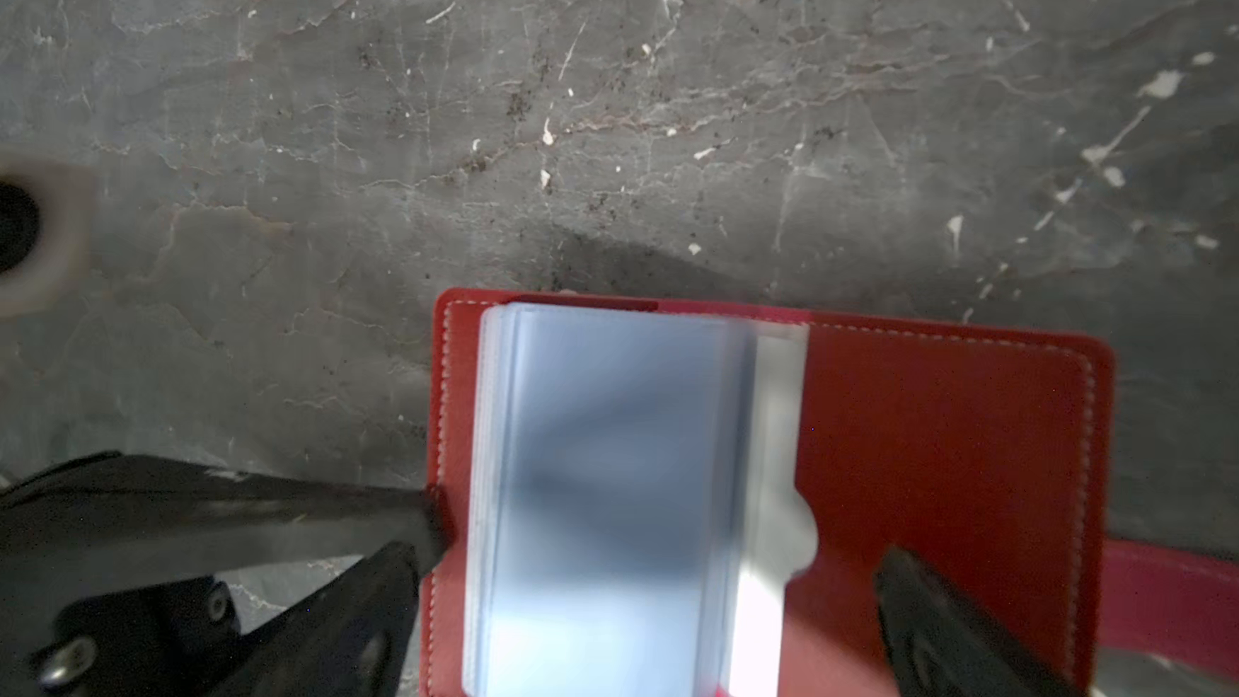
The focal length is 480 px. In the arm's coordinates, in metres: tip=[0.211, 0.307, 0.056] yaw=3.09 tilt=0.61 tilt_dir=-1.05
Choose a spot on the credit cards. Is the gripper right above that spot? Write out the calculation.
Credit cards: at (609, 508)
Going straight down, the gripper lands at: (673, 526)
Error right in the image ≈ -0.014 m
Error up in the image ≈ 0.003 m
Image right, in the arm's axes = (cos(yaw), sin(yaw)) = (cos(3.09), sin(3.09)) = (-0.999, 0.052)
Image up, in the arm's axes = (-sin(yaw), cos(yaw)) = (-0.052, -0.999)
Move = error right * image right + error up * image up = -0.014 * (-0.999, 0.052) + 0.003 * (-0.052, -0.999) = (0.014, -0.004) m
Target = tip + move = (0.211, 0.307) + (0.014, -0.004) = (0.225, 0.303) m
Length of the move = sqrt(0.014^2 + (-0.004)^2) = 0.015 m
Lined up (within 0.02 m)? 0.015 < 0.02, so yes
